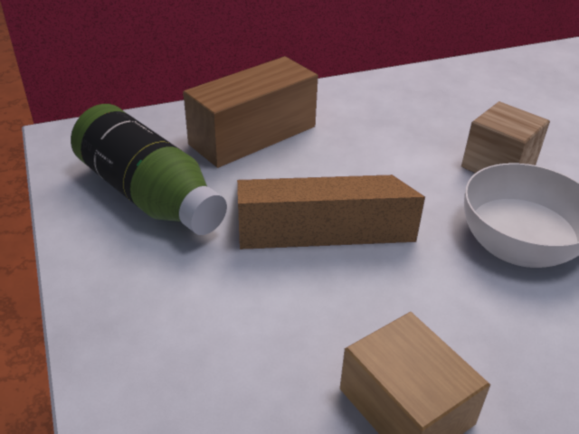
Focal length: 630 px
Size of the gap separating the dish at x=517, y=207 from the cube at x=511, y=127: 0.9 cm
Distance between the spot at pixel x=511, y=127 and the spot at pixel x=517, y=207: 6.1 cm
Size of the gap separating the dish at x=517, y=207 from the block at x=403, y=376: 9.9 cm
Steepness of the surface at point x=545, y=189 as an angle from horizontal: 70 deg
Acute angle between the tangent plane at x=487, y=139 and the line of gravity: 0 deg
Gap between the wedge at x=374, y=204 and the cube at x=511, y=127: 5.8 cm
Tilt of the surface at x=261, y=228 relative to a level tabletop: 90 deg
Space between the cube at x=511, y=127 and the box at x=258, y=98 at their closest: 12.9 cm
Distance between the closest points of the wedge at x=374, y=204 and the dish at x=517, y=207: 3.1 cm
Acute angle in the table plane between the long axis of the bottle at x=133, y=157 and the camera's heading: 45 deg
